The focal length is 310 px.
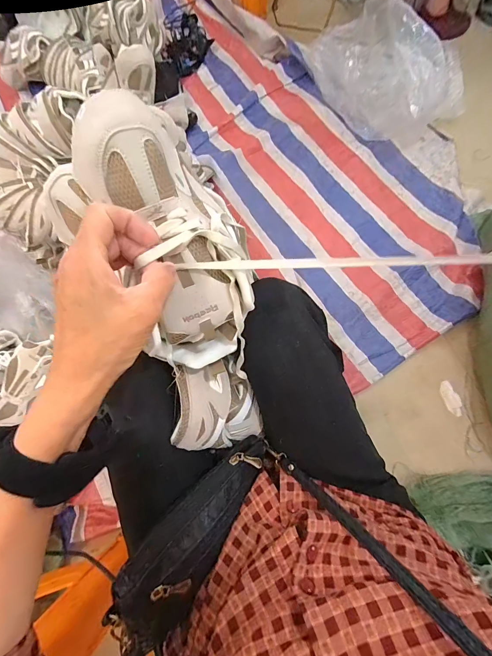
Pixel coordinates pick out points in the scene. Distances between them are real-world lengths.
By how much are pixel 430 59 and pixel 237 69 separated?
23.86 inches

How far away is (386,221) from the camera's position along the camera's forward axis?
96.3 centimetres

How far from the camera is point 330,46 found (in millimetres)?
988

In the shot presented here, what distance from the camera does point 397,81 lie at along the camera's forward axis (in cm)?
90.9

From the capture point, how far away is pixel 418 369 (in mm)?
846

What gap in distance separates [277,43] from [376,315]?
0.976 metres

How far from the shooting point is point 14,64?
1005 mm

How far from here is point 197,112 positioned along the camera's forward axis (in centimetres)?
105.9

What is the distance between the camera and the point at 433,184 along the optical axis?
39.07 inches

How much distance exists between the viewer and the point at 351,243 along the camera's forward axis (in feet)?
3.091

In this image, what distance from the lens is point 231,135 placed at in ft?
3.419

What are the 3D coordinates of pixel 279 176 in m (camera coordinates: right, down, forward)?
(0.107, -0.496, 1.025)

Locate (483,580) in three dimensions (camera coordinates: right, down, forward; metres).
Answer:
(0.487, 0.520, 0.646)

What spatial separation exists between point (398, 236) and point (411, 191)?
19.0cm

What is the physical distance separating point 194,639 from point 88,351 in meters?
0.287

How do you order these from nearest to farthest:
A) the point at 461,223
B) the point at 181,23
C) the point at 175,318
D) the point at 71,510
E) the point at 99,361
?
1. the point at 99,361
2. the point at 175,318
3. the point at 71,510
4. the point at 461,223
5. the point at 181,23

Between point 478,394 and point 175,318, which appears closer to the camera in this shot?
point 175,318

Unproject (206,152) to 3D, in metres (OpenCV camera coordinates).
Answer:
(-0.132, -0.570, 1.013)

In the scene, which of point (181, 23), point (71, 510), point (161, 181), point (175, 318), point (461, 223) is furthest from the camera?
point (181, 23)

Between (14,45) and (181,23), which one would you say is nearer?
(14,45)

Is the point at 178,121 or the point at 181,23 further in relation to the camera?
the point at 181,23

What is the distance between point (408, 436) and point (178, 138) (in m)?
0.923

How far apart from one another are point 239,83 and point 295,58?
8.20 inches
